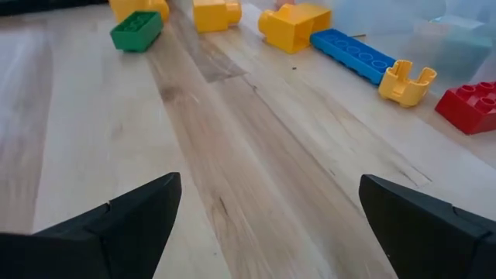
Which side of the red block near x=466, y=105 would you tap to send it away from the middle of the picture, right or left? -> left
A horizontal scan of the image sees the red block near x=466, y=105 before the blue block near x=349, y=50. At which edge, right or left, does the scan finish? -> left
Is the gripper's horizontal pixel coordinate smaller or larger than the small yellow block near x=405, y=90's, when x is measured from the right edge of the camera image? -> larger
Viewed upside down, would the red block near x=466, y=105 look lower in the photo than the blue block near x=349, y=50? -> no
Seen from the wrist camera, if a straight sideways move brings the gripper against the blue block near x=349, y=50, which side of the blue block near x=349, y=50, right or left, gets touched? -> left
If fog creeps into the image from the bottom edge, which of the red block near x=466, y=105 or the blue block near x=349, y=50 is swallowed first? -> the red block
